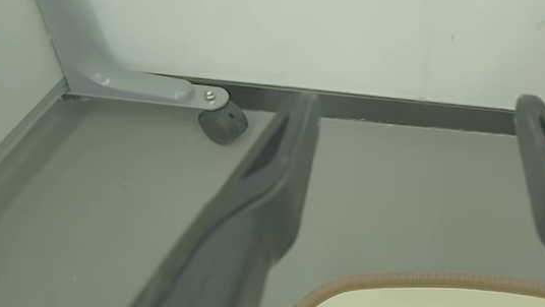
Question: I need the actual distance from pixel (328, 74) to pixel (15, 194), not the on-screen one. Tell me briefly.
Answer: Estimated: 41.5 centimetres.

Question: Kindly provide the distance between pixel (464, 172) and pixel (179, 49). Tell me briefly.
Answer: Straight line: 44.3 centimetres.

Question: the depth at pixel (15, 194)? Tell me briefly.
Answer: The depth is 70.2 centimetres.

